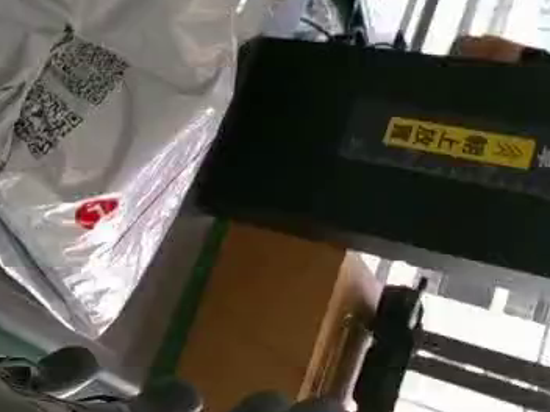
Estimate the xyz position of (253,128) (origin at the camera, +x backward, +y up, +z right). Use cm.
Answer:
(-49.6, 5.6, -1.7)

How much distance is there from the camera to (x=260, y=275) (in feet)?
1.91

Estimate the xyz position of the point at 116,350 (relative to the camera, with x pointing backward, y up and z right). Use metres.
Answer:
(-0.429, -0.094, -0.104)

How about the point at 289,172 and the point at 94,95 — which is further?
the point at 289,172

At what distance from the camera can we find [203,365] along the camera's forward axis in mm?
573

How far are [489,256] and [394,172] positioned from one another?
3.10 inches

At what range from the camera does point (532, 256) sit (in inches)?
16.76

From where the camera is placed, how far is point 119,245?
0.31 meters

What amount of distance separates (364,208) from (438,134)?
67mm

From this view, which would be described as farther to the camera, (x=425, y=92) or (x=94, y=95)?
(x=425, y=92)

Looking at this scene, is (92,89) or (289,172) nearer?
(92,89)

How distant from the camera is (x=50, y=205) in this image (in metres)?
0.27

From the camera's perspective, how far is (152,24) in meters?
0.28

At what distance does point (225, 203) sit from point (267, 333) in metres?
0.14

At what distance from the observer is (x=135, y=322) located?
442 millimetres

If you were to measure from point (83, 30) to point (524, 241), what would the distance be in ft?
0.95

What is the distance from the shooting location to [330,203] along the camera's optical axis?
0.46m

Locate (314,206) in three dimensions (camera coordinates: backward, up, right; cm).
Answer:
(-46.1, -0.1, 2.5)

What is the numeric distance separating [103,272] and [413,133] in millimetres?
240

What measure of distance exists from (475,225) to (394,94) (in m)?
0.11

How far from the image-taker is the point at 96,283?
315mm
